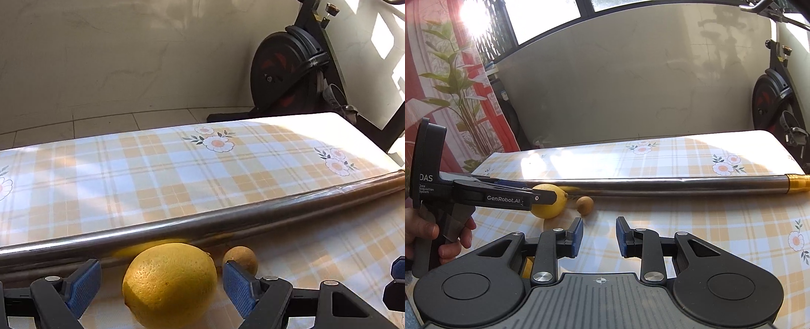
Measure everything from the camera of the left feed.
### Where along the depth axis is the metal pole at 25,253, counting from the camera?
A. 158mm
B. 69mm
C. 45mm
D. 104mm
A.

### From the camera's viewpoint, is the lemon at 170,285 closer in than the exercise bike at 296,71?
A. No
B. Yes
B.

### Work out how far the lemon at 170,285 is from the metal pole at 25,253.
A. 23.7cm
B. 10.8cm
B.

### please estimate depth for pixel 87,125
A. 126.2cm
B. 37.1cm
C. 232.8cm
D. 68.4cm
A.

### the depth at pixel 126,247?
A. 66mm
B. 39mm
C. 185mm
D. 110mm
C.

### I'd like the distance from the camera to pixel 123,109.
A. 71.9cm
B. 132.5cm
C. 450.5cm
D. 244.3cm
B.

